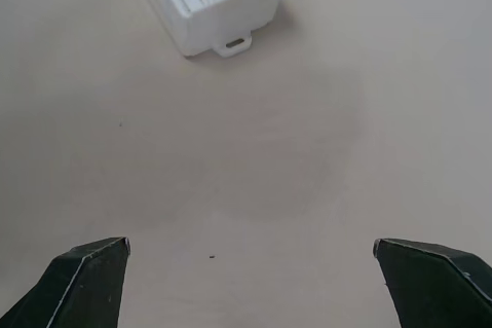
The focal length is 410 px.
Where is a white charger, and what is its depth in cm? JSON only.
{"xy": [211, 3], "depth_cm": 18.9}
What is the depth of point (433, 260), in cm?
7.7
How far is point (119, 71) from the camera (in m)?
0.218
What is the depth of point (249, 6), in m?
0.202
